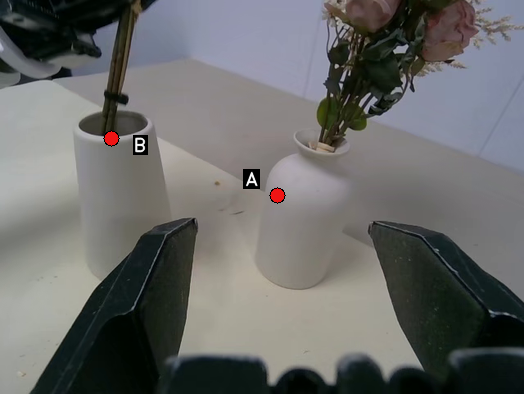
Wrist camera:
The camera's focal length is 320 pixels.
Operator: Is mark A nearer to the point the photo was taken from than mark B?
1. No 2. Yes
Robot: 1
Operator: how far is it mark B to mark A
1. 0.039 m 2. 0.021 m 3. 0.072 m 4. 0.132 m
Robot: 4
